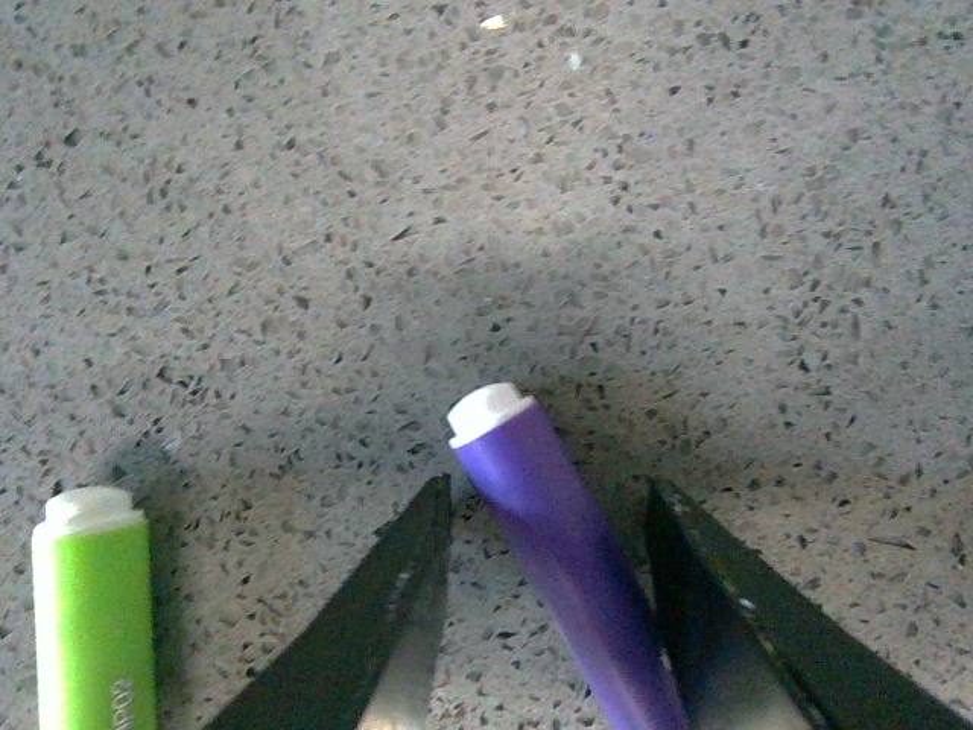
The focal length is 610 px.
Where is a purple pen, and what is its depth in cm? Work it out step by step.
Pixel: (508, 447)
Edges: (535, 586), (615, 540)
Apparent size = sqrt((615 - 535)^2 + (586 - 540)^2) = 92 px
True size: about 1.5 cm
Depth = focal length * true size / apparent size = 610 * 1.5 / 92 = 9.9 cm
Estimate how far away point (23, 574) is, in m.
0.102
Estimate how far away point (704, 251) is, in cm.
10.5
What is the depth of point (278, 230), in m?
0.106
